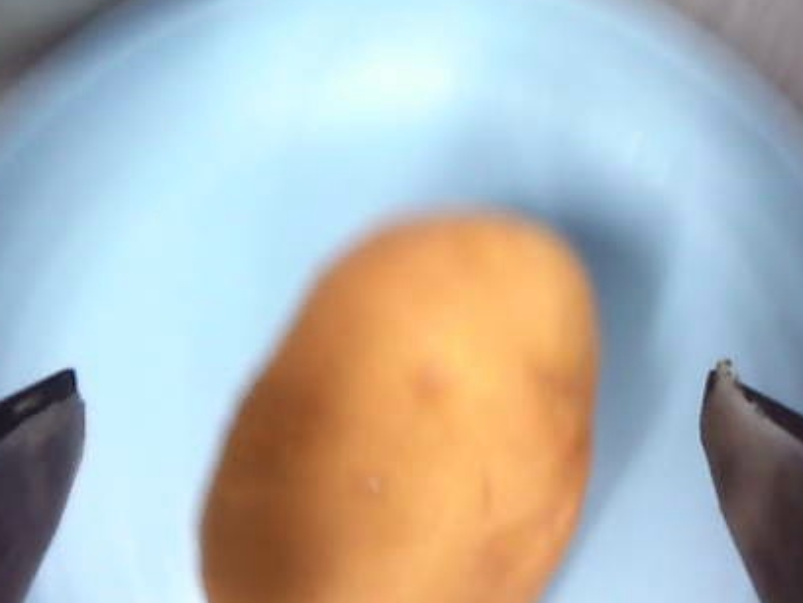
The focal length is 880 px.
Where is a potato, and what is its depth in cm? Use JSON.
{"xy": [411, 442], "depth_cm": 13.0}
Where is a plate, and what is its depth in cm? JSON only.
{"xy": [342, 109], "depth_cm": 19.8}
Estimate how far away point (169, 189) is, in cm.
20.0
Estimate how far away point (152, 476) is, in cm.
19.0
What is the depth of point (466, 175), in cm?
19.4
